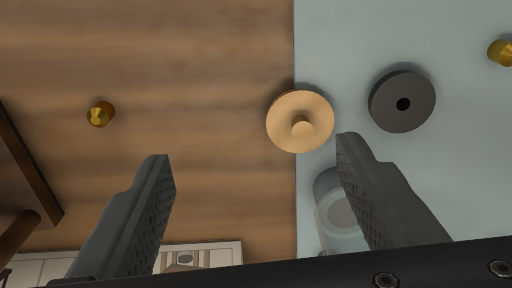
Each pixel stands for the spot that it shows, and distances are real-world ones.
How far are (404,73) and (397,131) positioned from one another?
51 millimetres

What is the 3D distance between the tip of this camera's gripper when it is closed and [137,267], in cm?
6.9

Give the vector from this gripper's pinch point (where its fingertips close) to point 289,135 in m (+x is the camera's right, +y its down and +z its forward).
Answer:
(0.030, -0.016, 0.166)

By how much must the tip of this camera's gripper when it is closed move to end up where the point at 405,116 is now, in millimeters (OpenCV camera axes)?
(128, -32, 155)

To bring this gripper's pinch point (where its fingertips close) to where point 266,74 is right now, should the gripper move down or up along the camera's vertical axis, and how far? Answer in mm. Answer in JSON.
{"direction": "up", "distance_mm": 69}

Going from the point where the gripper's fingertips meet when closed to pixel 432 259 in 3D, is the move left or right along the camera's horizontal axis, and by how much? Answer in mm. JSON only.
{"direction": "right", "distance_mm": 35}

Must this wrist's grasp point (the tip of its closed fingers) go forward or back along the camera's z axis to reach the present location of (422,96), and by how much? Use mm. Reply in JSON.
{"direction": "forward", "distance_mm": 147}

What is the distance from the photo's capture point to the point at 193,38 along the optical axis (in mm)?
311

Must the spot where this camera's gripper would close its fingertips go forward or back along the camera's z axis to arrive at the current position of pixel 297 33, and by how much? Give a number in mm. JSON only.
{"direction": "forward", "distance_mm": 139}

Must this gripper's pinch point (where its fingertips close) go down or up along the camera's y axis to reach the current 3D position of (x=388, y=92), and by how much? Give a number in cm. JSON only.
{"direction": "up", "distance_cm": 5.1}

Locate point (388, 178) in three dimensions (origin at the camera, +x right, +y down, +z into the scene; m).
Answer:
(0.043, 0.011, 0.121)

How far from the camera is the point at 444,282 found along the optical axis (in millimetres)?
66

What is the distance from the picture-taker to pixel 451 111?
336 millimetres

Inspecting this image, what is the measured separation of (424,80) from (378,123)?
5.0 centimetres

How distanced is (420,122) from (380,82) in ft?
0.169

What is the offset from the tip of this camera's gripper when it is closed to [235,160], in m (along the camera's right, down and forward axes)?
(-0.019, 0.007, 0.200)

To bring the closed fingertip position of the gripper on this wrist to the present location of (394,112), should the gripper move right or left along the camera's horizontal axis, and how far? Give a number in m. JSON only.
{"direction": "right", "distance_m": 0.118}

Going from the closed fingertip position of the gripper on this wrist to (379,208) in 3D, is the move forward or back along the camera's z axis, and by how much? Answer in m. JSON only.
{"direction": "back", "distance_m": 0.055}

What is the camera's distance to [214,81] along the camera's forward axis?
328mm

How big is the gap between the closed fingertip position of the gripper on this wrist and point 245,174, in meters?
0.208
